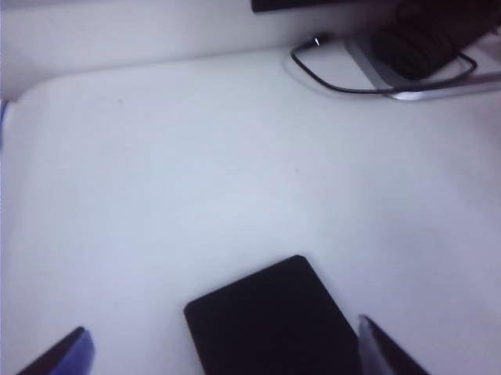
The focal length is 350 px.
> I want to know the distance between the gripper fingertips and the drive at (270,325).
approximately 11.1 cm
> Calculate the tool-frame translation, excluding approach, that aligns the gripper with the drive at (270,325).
right by 1.6 cm and down by 8.3 cm
